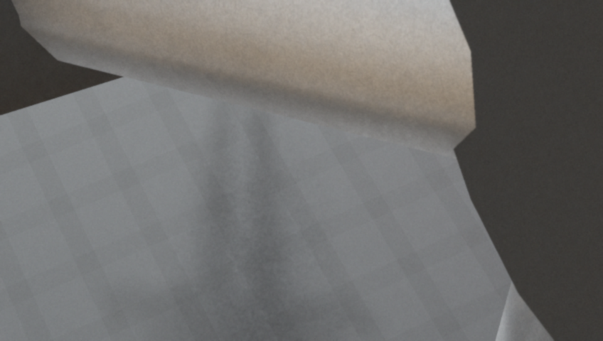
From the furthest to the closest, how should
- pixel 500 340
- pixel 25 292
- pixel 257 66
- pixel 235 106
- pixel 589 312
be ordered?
pixel 235 106, pixel 25 292, pixel 500 340, pixel 257 66, pixel 589 312

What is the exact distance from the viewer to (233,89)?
1.108 ft

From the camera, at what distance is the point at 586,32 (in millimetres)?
209

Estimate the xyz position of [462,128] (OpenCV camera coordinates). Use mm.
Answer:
(32, -8, 278)

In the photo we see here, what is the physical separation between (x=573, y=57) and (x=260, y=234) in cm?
48.1

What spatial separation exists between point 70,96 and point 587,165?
532 mm

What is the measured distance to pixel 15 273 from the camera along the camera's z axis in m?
0.680

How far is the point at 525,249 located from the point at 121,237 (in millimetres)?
442

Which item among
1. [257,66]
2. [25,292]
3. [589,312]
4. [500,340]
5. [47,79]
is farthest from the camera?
[25,292]

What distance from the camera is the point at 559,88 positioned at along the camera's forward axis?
0.226m

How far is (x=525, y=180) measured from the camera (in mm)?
256

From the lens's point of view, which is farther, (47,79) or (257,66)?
(47,79)

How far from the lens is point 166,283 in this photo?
26.68 inches

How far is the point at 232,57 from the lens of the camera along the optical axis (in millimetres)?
322

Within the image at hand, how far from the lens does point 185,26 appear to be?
0.329 metres

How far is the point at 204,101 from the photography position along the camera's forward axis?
729 mm

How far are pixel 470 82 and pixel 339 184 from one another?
439 mm

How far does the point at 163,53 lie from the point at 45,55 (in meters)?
0.071

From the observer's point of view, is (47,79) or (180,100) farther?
(180,100)

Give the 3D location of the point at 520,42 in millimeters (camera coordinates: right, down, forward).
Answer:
(37, -21, 236)

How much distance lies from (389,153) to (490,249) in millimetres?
72

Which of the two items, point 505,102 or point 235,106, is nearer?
point 505,102

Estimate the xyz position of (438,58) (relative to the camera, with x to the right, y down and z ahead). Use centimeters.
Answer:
(2.6, -2.1, 27.0)
